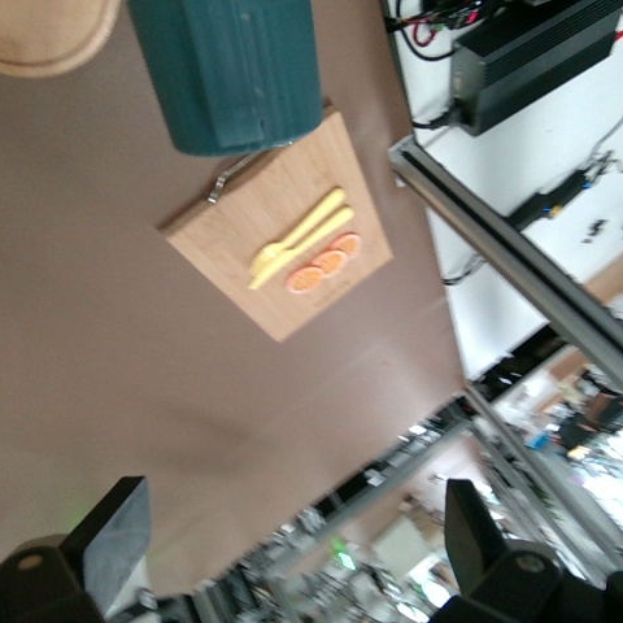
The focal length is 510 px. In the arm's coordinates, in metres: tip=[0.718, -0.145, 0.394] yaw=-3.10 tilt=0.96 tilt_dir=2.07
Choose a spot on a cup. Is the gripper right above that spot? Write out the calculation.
Cup: pixel (235, 66)
Spot straight below the gripper: (26, 52)
Gap right in the image ≈ 0.056 m
Gap up in the image ≈ 0.077 m, ignoring height (the point only appears below the landing spot because of the viewpoint)
Image right, in the arm's axes = (cos(yaw), sin(yaw)) = (cos(-3.10), sin(-3.10)) = (-0.999, -0.042)
Image up, in the arm's axes = (-sin(yaw), cos(yaw)) = (0.042, -0.999)
Move = gap right * image right + gap up * image up = 0.056 * (-0.999, -0.042) + 0.077 * (0.042, -0.999) = (-0.053, -0.079) m
Goal = tip + move = (0.718, -0.145) + (-0.053, -0.079) = (0.665, -0.224) m
Distance to move = sqrt((-0.053)^2 + (-0.079)^2) = 0.095 m
Lined up (within 0.02 m)? 0.095 >= 0.02, so no
